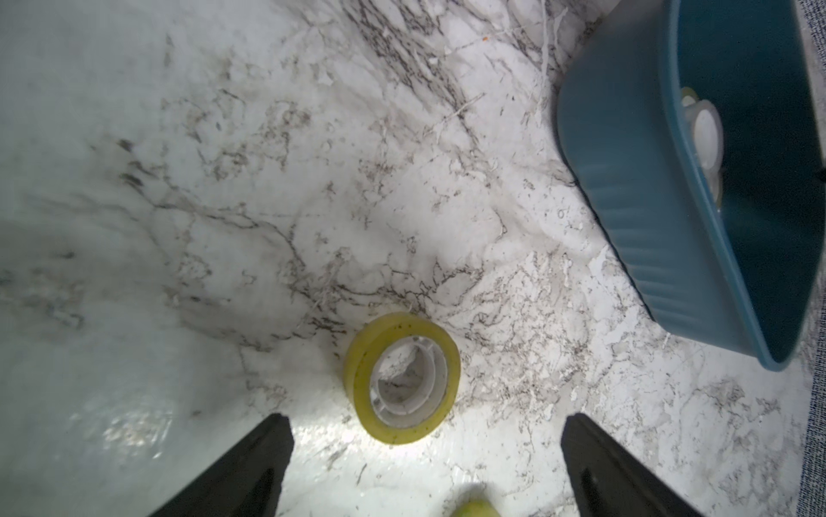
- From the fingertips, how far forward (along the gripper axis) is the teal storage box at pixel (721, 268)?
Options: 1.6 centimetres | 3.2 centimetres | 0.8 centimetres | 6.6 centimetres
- 6.6 centimetres
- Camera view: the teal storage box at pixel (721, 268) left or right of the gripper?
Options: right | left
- right
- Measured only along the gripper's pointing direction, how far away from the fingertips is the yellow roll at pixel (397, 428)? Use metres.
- 0.013 metres
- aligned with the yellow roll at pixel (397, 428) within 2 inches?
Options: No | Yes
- Yes
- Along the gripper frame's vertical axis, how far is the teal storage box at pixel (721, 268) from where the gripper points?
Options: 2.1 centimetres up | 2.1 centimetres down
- 2.1 centimetres up
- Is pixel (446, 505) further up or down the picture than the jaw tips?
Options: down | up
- down
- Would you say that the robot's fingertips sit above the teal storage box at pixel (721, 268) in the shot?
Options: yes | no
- no
